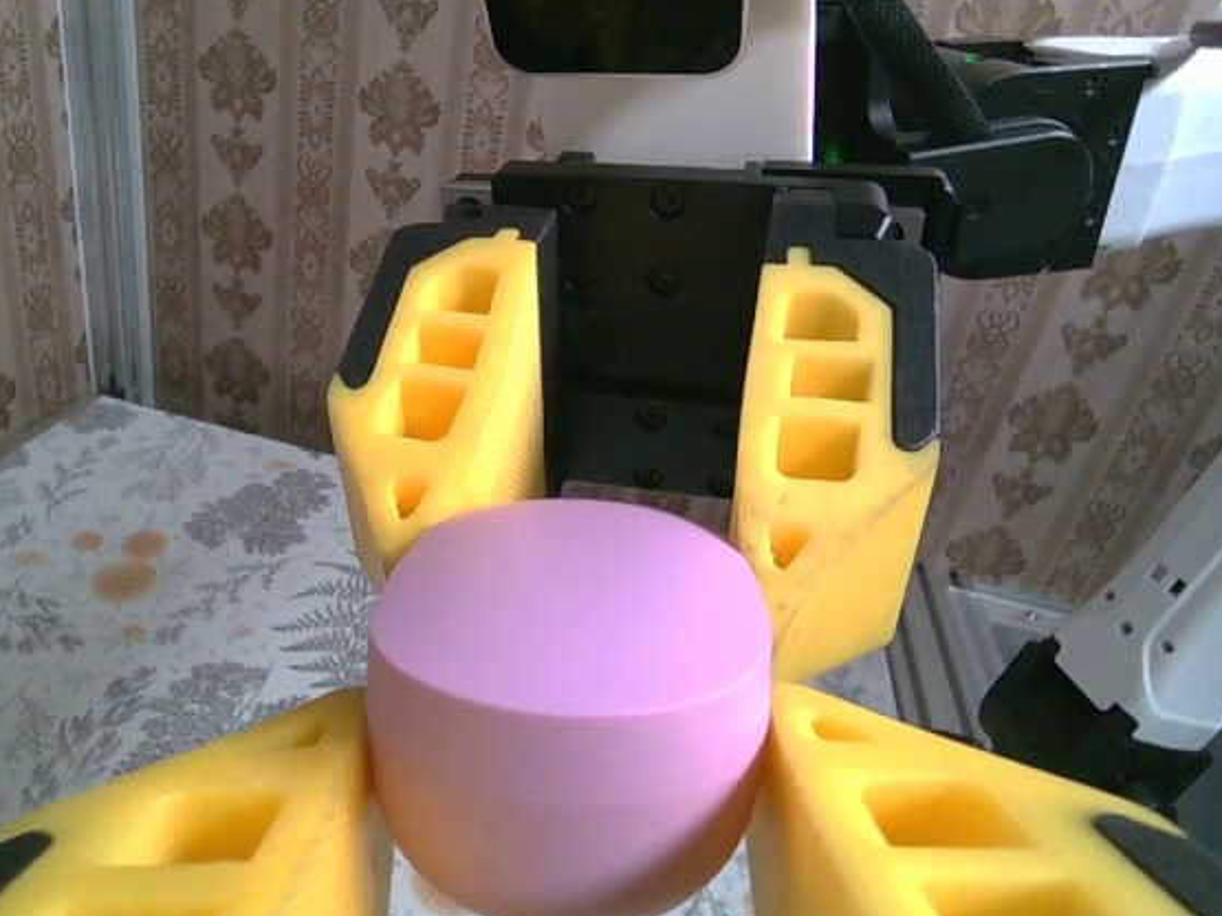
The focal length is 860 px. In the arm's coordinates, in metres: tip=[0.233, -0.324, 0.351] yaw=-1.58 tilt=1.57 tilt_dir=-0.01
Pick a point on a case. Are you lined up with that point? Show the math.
Case: pixel (566, 736)
Going straight down, the gripper lands at: (567, 731)
Offset right in the image ≈ -0.003 m
Offset up in the image ≈ -0.018 m
Image right, in the arm's axes = (cos(yaw), sin(yaw)) = (cos(-1.58), sin(-1.58)) = (-0.009, -1.000)
Image up, in the arm's axes = (-sin(yaw), cos(yaw)) = (1.000, -0.009)
Move = offset right × image right + offset up × image up = -0.003 × (-0.009, -1.000) + (-0.018) × (1.000, -0.009) = (-0.018, 0.003) m
Target = tip + move = (0.233, -0.324) + (-0.018, 0.003) = (0.215, -0.321) m
Distance to move = √((-0.018)² + 0.003²) = 0.018 m
Lined up (within 0.02 m)? 0.018 < 0.02, so yes
